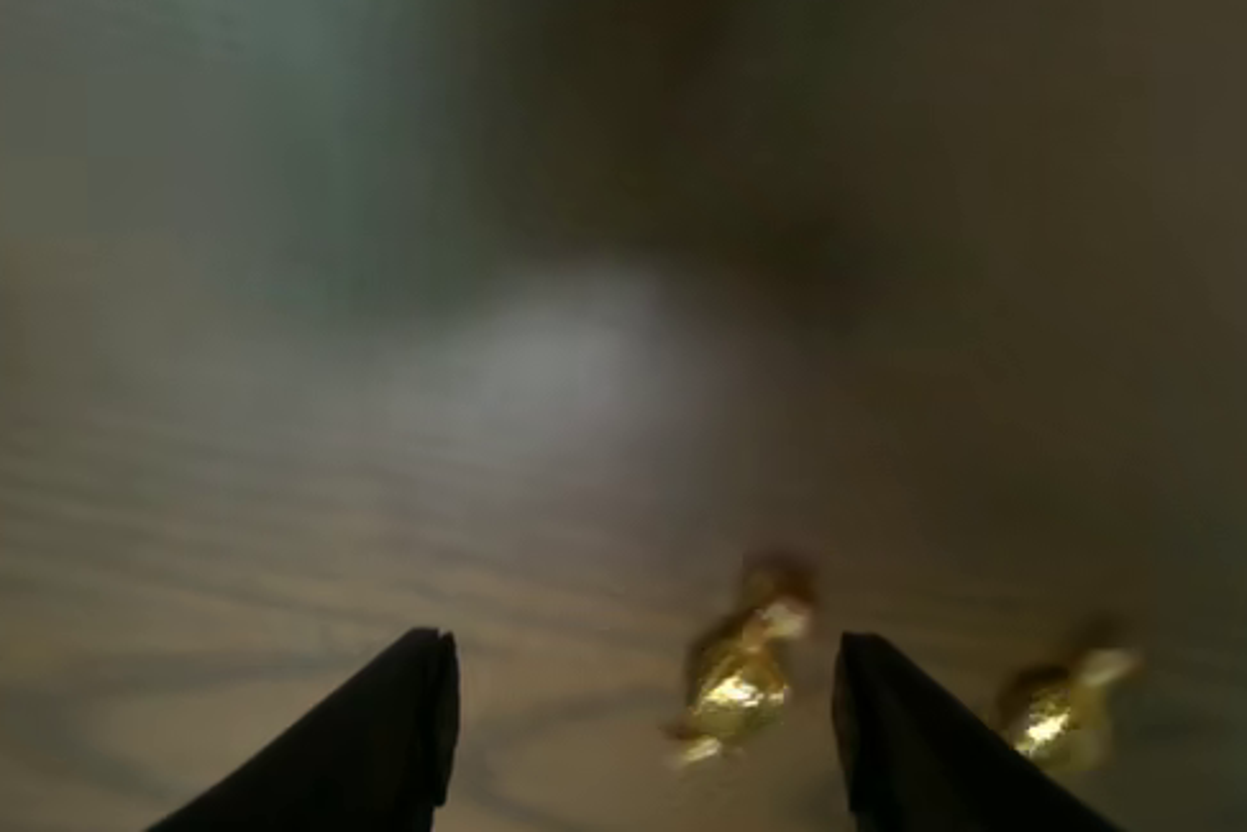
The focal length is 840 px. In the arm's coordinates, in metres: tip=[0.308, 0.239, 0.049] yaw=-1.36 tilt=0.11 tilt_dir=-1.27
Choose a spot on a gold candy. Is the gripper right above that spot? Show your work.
Gold candy: at (1056, 715)
Going straight down, the gripper lands at: (627, 387)
Offset right in the picture ≈ 0.102 m
Offset up in the picture ≈ -0.090 m
Picture right, in the arm's axes = (cos(yaw), sin(yaw)) = (cos(-1.36), sin(-1.36)) = (0.209, -0.978)
Picture up, in the arm's axes = (-sin(yaw), cos(yaw)) = (0.978, 0.209)
Move = offset right * picture right + offset up * picture up = 0.102 * (0.209, -0.978) + (-0.090) * (0.978, 0.209) = (-0.067, -0.119) m
New position = tip + move = (0.308, 0.239) + (-0.067, -0.119) = (0.241, 0.120) m
Distance to move = sqrt((-0.067)^2 + (-0.119)^2) = 0.137 m
Lined up (within 0.02 m)? 0.137 >= 0.02, so no
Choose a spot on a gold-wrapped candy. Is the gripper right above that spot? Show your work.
Gold-wrapped candy: at (738, 679)
Going straight down, the gripper lands at: (627, 387)
Offset right in the picture ≈ 0.024 m
Offset up in the picture ≈ -0.074 m
Picture right, in the arm's axes = (cos(yaw), sin(yaw)) = (cos(-1.36), sin(-1.36)) = (0.209, -0.978)
Picture up, in the arm's axes = (-sin(yaw), cos(yaw)) = (0.978, 0.209)
Move = offset right * picture right + offset up * picture up = 0.024 * (0.209, -0.978) + (-0.074) * (0.978, 0.209) = (-0.067, -0.039) m
New position = tip + move = (0.308, 0.239) + (-0.067, -0.039) = (0.241, 0.200) m
Distance to move = sqrt((-0.067)^2 + (-0.039)^2) = 0.078 m
Lined up (within 0.02 m)? 0.078 >= 0.02, so no
